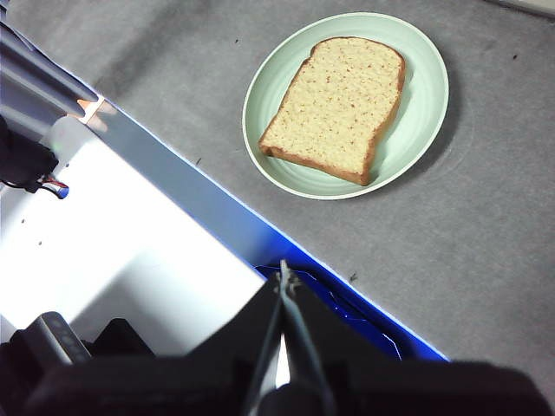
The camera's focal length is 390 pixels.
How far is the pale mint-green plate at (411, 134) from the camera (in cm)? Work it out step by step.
Physical size ~ 19.8 cm
Edge pixels: (249, 154), (440, 58)
Apparent size = sqrt((440 - 249)**2 + (154 - 58)**2) = 214 px
Distance from the camera = focal length * physical size / apparent size = 390 * 19.8 / 214 = 36.1 cm
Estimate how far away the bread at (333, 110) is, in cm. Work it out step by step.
Physical size ~ 14.0 cm
Edge pixels: (312, 166), (362, 38)
Apparent size = sqrt((362 - 312)**2 + (166 - 38)**2) = 137 px
Distance from the camera = focal length * physical size / apparent size = 390 * 14.0 / 137 = 39.9 cm
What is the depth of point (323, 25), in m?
0.412
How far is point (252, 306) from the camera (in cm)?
10.2
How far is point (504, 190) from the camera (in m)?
0.326
